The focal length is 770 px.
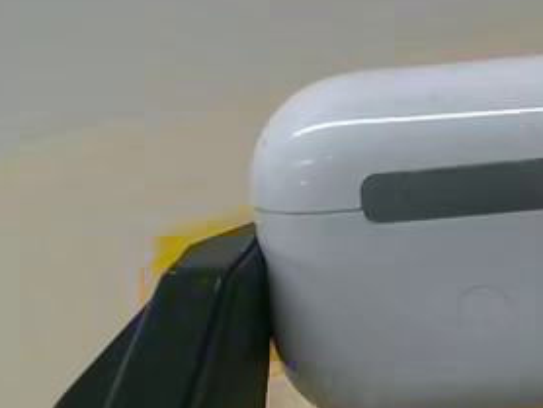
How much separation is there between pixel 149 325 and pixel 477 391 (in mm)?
37

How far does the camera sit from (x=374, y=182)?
84mm

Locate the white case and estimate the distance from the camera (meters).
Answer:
(469, 235), 0.083 meters

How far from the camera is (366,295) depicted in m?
0.086

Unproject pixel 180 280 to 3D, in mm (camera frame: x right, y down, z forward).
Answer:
(-9, 8, 82)

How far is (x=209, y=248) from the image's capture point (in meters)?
0.091

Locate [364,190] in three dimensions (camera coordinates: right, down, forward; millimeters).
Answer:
(10, -2, 84)

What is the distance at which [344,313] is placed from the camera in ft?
0.285

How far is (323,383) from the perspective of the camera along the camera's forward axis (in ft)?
0.294

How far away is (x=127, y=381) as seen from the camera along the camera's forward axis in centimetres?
6.9

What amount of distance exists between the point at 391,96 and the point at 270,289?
1.06 inches

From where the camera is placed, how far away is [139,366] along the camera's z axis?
0.230 ft

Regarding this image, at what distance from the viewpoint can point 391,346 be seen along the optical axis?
0.086 meters
